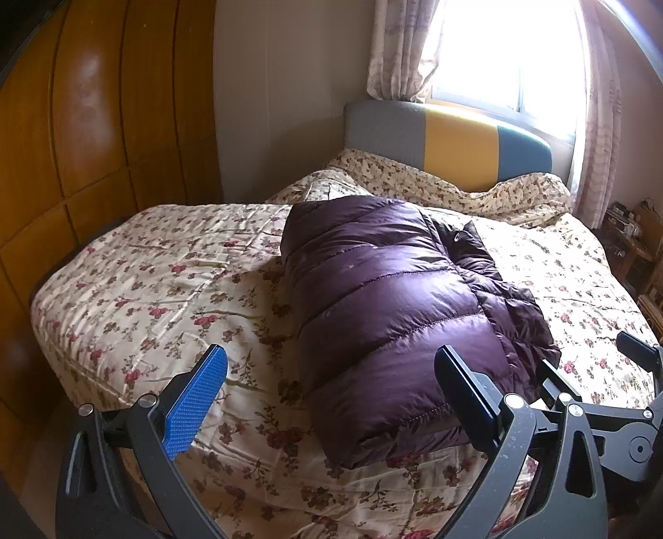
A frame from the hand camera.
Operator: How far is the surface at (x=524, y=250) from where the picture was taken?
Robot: 49.8 centimeters
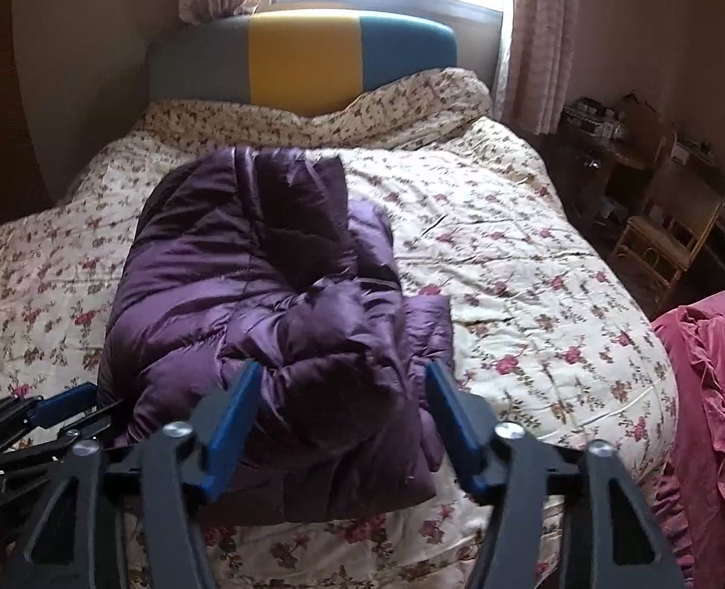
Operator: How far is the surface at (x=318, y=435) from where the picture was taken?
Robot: 14.1 centimeters
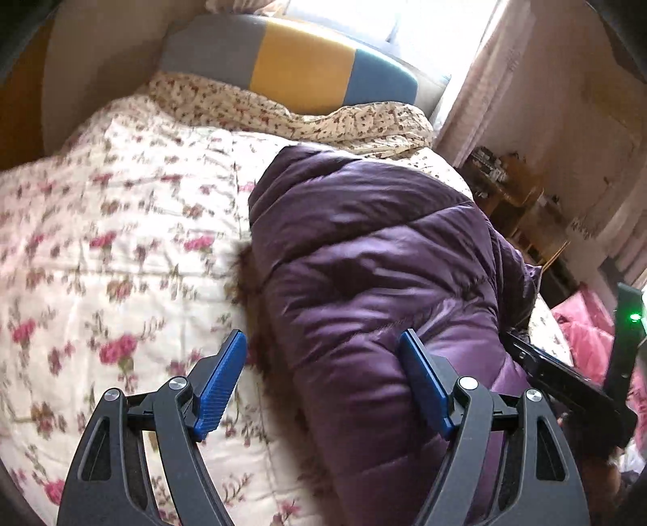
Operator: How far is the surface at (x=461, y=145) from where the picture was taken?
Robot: 116.9 centimeters
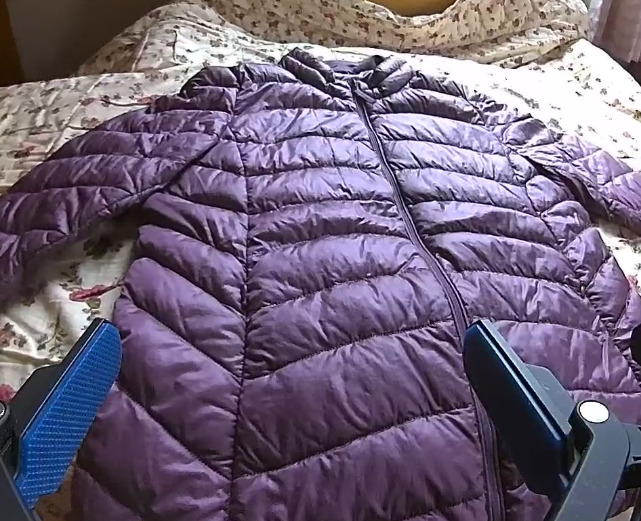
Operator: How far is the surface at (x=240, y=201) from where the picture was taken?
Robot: 34.6 centimeters
